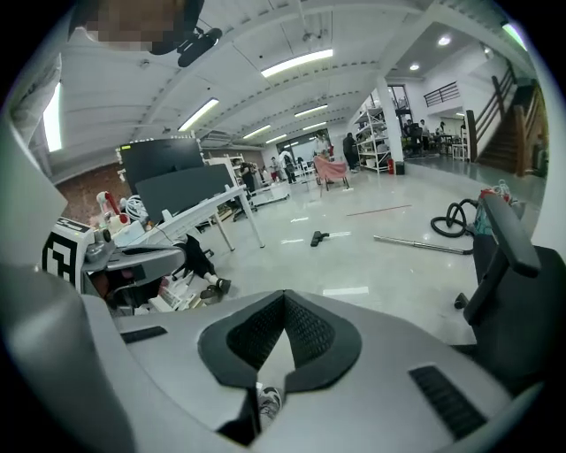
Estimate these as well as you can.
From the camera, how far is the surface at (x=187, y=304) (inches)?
I'd say 25 inches.
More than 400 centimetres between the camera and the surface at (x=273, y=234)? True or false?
False.
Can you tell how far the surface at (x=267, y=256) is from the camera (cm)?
I'd say 142 centimetres.
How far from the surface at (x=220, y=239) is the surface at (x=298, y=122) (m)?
Around 6.22 metres, point to point.
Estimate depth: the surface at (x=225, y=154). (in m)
Around 4.82 metres.
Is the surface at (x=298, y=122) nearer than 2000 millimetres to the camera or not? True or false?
False.
